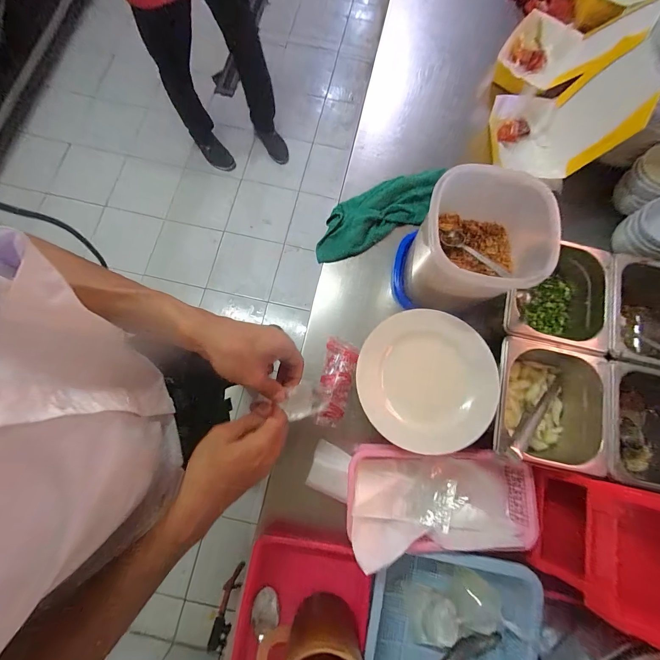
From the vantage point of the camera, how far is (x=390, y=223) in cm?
60.1

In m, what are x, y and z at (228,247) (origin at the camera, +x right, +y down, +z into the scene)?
(-0.493, -0.400, 1.527)

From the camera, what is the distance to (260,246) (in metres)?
1.531

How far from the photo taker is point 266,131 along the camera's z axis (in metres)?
1.571

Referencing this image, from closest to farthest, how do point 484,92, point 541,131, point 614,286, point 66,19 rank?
point 614,286
point 541,131
point 484,92
point 66,19

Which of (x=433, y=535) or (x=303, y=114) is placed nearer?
(x=433, y=535)

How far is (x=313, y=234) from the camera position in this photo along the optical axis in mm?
1565

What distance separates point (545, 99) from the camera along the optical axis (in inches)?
25.09

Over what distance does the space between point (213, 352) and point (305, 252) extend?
125.4 centimetres

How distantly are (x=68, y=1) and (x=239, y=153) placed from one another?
0.862 m

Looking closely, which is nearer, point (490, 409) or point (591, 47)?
point (490, 409)

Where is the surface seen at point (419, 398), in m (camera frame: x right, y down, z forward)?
(0.128, 0.098, 0.448)

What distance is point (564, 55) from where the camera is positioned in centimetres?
70.1

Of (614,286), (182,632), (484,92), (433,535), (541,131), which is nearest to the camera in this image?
(433,535)

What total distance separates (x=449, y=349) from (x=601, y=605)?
1.159 ft

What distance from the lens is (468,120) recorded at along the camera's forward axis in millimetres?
832

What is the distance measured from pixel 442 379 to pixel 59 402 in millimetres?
420

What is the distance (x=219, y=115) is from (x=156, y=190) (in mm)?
570

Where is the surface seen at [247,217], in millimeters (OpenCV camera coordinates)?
(-397, -543, 1525)

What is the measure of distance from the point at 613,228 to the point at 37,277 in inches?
33.74

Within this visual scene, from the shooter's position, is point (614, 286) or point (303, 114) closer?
point (614, 286)

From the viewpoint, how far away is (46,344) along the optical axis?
0.248 metres

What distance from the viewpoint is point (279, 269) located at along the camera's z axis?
59.39 inches
